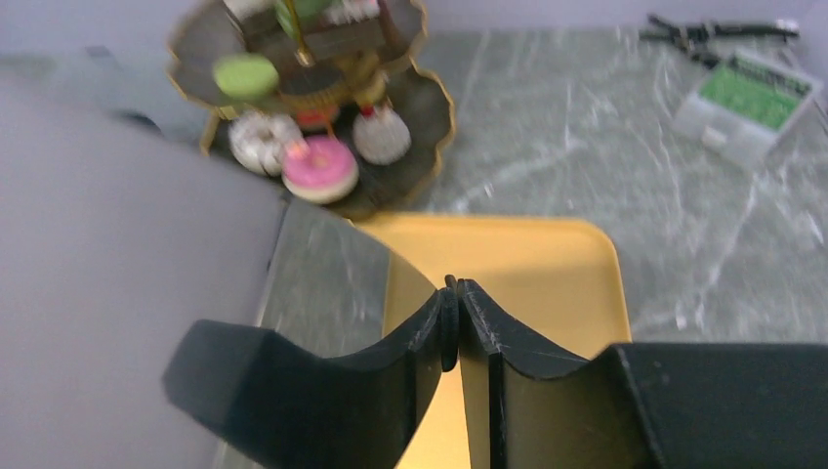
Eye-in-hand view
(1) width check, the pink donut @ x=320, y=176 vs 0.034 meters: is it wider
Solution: Yes.
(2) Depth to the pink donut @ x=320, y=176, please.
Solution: ~0.39 meters.
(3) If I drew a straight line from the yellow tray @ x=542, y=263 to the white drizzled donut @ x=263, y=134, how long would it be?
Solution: ~0.29 meters.
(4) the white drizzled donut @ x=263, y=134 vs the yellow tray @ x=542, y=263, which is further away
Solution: The white drizzled donut.
